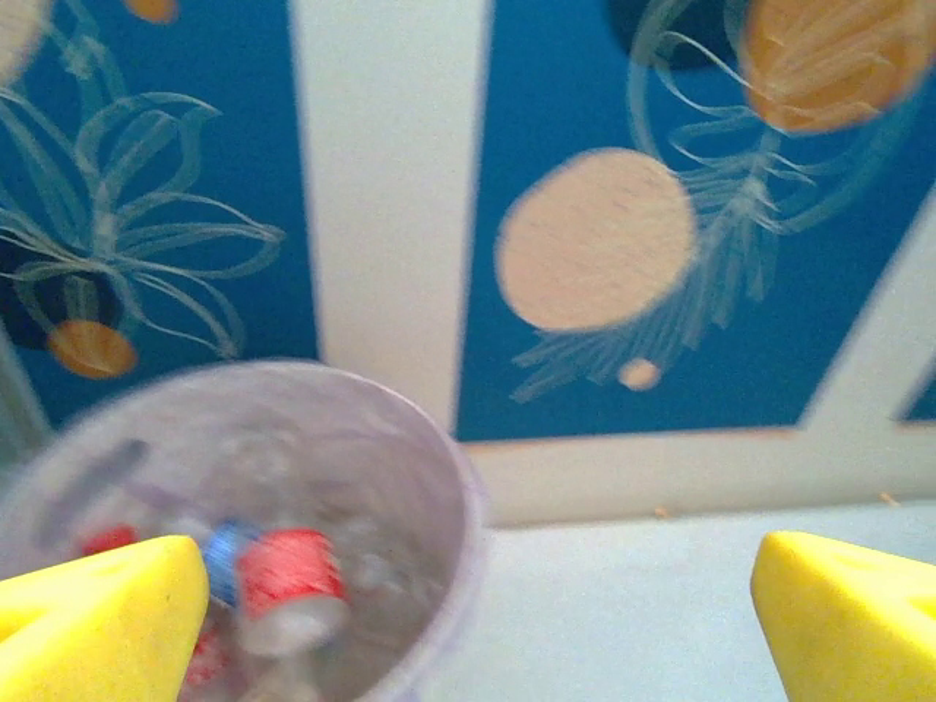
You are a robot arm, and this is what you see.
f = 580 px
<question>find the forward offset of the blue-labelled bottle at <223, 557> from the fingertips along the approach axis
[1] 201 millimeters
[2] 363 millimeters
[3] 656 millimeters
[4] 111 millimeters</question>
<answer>1</answer>
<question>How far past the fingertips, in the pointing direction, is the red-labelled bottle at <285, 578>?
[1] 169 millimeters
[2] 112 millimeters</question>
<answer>1</answer>
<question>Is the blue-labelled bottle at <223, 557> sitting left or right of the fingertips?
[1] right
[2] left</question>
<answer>2</answer>
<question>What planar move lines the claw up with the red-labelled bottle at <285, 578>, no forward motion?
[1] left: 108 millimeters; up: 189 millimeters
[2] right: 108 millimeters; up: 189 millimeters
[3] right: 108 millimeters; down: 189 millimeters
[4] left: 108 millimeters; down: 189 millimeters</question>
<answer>4</answer>
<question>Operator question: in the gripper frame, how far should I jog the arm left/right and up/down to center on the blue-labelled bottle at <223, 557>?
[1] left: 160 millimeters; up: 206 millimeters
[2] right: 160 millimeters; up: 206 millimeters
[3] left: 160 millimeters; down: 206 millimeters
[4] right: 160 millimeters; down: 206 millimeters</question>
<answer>3</answer>
